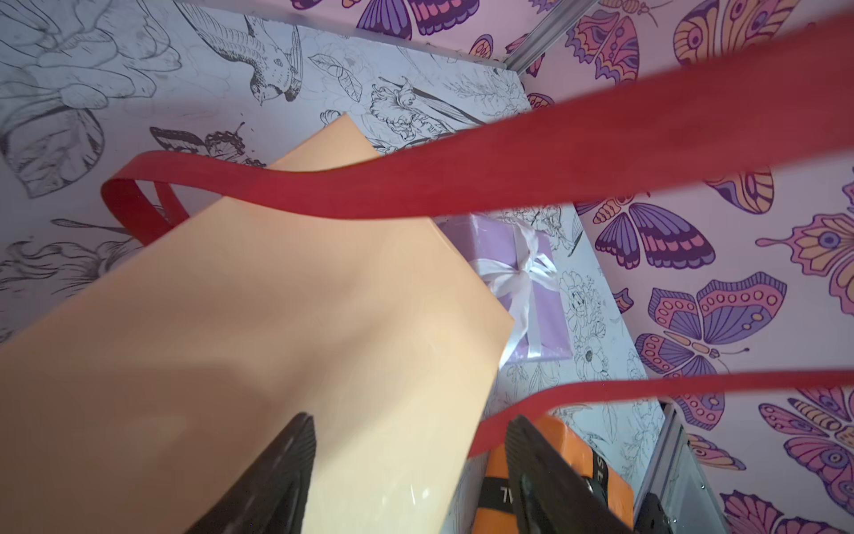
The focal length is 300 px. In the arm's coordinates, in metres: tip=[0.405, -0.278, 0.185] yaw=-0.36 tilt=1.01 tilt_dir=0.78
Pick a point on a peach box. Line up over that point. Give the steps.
Peach box: pixel (259, 323)
Where the gripper would land: (362, 423)
Error right in the picture: about -0.045 m
Error up in the picture: about 0.033 m
Picture right, in the arm's axes = (cos(yaw), sin(yaw)) = (cos(-0.36), sin(-0.36)) = (0.936, -0.352)
Picture up, in the arm's axes = (-sin(yaw), cos(yaw)) = (0.352, 0.936)
Move = error right * picture right + error up * picture up = -0.045 * (0.936, -0.352) + 0.033 * (0.352, 0.936) = (-0.031, 0.047) m
Goal = tip + move = (0.405, -0.278) + (-0.031, 0.047) = (0.374, -0.231) m
Length of the move = sqrt((-0.031)^2 + 0.047^2) = 0.056 m
Already lined up (within 0.02 m)? 0.056 >= 0.02, so no
